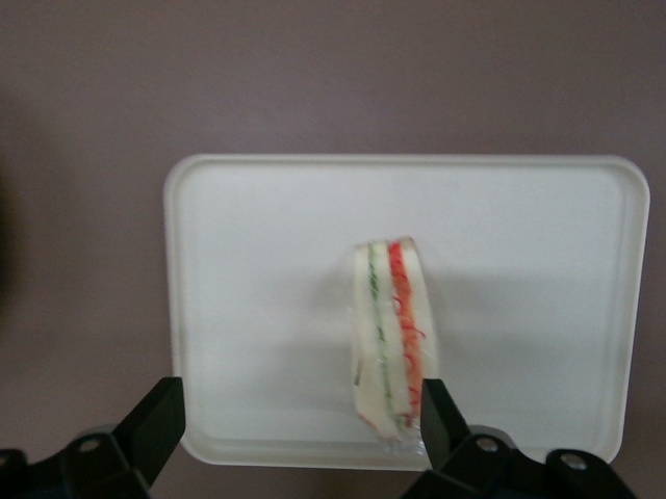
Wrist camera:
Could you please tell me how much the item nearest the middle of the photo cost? Sorry, the photo can't tell me that.
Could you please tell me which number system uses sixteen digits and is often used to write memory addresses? Hexadecimal
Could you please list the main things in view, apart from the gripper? A wrapped sandwich, a white tray and a brownish surface
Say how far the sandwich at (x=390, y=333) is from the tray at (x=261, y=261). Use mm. The distance from the sandwich at (x=390, y=333) to the tray at (x=261, y=261) is 121 mm.
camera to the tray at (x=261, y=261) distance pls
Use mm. The tray at (x=261, y=261) appears at a camera distance of 334 mm.
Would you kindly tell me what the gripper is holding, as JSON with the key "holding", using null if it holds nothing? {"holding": null}
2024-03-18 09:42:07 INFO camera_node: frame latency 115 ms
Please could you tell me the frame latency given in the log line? 115 ms
